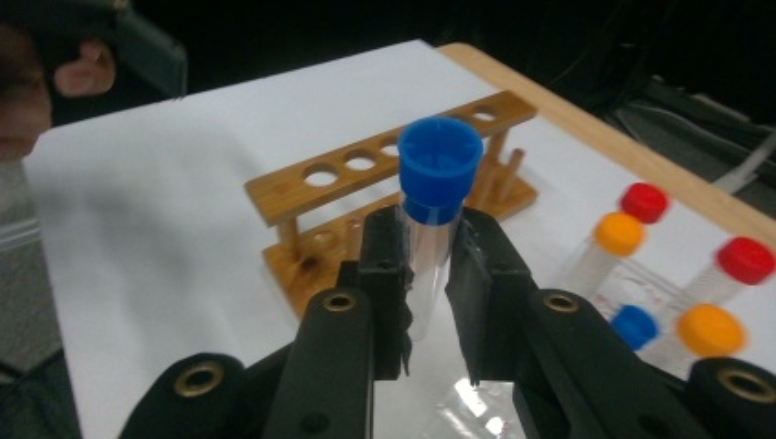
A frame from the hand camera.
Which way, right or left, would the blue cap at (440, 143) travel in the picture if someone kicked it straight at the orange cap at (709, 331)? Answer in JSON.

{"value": "right"}

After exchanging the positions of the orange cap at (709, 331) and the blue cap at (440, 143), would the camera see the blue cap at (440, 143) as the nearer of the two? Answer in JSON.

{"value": "no"}

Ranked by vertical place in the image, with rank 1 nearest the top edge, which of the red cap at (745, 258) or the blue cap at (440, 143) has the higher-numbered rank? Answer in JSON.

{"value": "the red cap"}

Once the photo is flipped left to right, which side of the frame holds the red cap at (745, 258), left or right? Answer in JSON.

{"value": "left"}

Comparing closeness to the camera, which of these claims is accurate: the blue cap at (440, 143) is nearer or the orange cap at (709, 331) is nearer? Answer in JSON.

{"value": "the blue cap is nearer"}

